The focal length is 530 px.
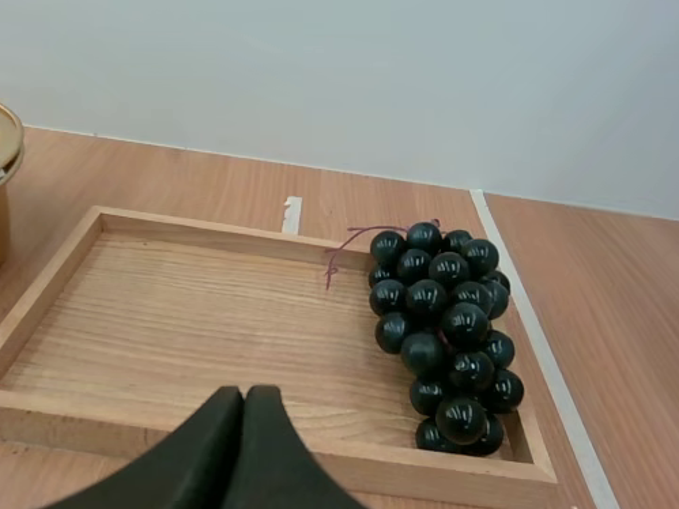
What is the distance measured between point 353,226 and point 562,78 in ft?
0.685

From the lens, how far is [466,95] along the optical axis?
44.6cm

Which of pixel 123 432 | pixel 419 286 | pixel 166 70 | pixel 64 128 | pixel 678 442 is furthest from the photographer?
pixel 64 128

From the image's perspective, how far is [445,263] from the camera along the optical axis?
27.5 cm

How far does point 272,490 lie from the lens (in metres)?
0.066

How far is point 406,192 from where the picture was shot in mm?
472

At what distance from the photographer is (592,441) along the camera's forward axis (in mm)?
278

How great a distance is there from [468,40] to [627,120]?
0.156 metres

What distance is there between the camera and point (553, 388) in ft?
1.000

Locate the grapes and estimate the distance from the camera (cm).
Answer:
[446,330], 24.6 cm

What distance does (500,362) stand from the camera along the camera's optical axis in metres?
0.248

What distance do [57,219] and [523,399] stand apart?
31.7 cm

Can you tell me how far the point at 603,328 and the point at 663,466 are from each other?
10.4 centimetres

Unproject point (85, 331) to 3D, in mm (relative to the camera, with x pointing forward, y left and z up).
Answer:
(268, 134, -40)

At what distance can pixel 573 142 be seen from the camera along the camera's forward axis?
46.9 cm

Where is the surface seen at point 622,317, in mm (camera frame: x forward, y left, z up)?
(374, -195, -44)

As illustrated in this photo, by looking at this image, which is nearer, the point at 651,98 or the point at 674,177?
the point at 651,98

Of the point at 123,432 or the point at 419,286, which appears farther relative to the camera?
the point at 419,286
